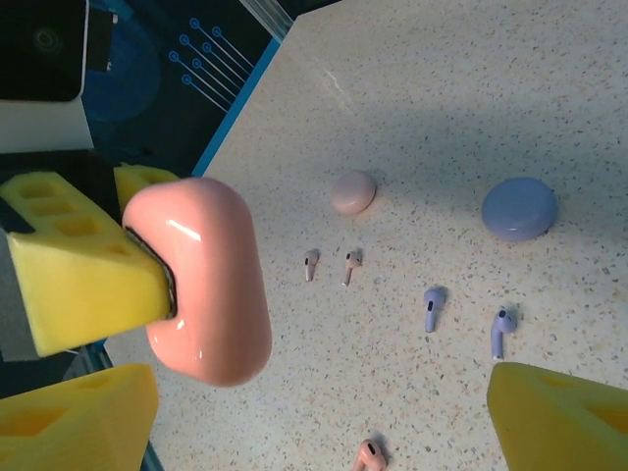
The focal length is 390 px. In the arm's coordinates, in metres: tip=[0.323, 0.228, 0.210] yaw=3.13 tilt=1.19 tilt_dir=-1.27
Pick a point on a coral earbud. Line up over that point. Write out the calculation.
Coral earbud: at (367, 453)
Spot straight below the gripper: (530, 456)
Error right in the picture ≈ -0.102 m
Error up in the picture ≈ 0.008 m
Picture right, in the arm's axes = (cos(yaw), sin(yaw)) = (cos(3.13), sin(3.13)) = (-1.000, 0.012)
Picture up, in the arm's axes = (-sin(yaw), cos(yaw)) = (-0.012, -1.000)
Move = error right × picture right + error up × picture up = -0.102 × (-1.000, 0.012) + 0.008 × (-0.012, -1.000) = (0.102, -0.009) m
New position = tip + move = (0.323, 0.228) + (0.102, -0.009) = (0.425, 0.219) m
Distance to move = √(0.102² + (-0.009)²) = 0.102 m
Lined up before moving (within 0.02 m)? 0.102 ≥ 0.02, so no
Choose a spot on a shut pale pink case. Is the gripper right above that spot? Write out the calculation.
Shut pale pink case: at (353, 193)
Spot straight below the gripper: (530, 456)
Error right in the picture ≈ -0.089 m
Error up in the picture ≈ 0.237 m
Picture right, in the arm's axes = (cos(yaw), sin(yaw)) = (cos(3.13), sin(3.13)) = (-1.000, 0.012)
Picture up, in the arm's axes = (-sin(yaw), cos(yaw)) = (-0.012, -1.000)
Move = error right × picture right + error up × picture up = -0.089 × (-1.000, 0.012) + 0.237 × (-0.012, -1.000) = (0.086, -0.238) m
New position = tip + move = (0.323, 0.228) + (0.086, -0.238) = (0.409, -0.010) m
Distance to move = √(0.086² + (-0.238)²) = 0.253 m
Lined up (within 0.02 m)? 0.253 ≥ 0.02, so no
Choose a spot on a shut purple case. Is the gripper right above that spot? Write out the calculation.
Shut purple case: at (519, 207)
Spot straight below the gripper: (530, 456)
Error right in the picture ≈ 0.044 m, after correcting for the viewing angle (in raw pixels, the point is left of the landing spot)
Error up in the picture ≈ 0.149 m
Picture right, in the arm's axes = (cos(yaw), sin(yaw)) = (cos(3.13), sin(3.13)) = (-1.000, 0.012)
Picture up, in the arm's axes = (-sin(yaw), cos(yaw)) = (-0.012, -1.000)
Move = error right × picture right + error up × picture up = 0.044 × (-1.000, 0.012) + 0.149 × (-0.012, -1.000) = (-0.046, -0.148) m
New position = tip + move = (0.323, 0.228) + (-0.046, -0.148) = (0.277, 0.080) m
Distance to move = √((-0.046)² + (-0.148)²) = 0.155 m
Lined up (within 0.02 m)? 0.155 ≥ 0.02, so no
